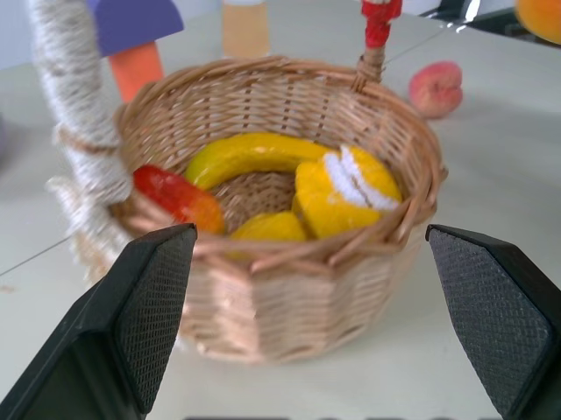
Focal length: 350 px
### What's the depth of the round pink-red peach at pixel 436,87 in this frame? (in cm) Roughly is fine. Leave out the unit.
37

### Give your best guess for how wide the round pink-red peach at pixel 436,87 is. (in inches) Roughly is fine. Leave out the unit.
2

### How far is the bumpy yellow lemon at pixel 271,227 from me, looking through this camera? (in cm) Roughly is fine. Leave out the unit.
22

